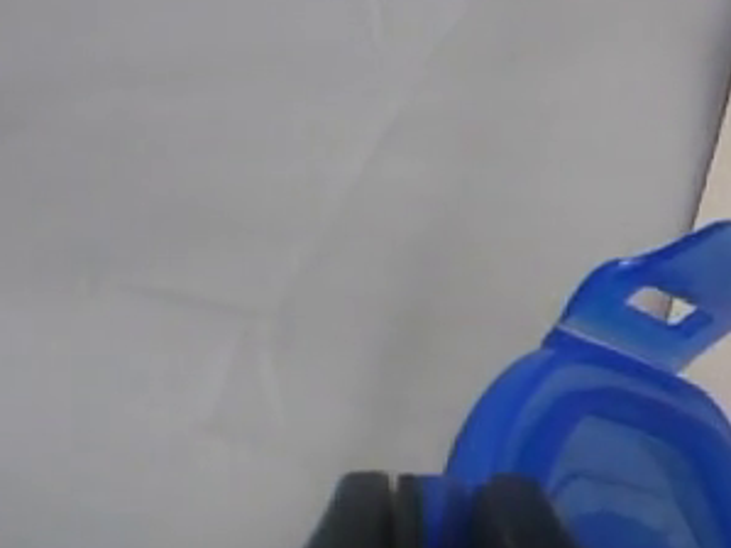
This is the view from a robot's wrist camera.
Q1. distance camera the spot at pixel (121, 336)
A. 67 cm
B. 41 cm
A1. B

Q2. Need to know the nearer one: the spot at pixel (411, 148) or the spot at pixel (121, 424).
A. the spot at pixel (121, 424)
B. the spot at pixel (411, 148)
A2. A

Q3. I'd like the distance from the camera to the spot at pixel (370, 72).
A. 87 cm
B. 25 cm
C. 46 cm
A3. C

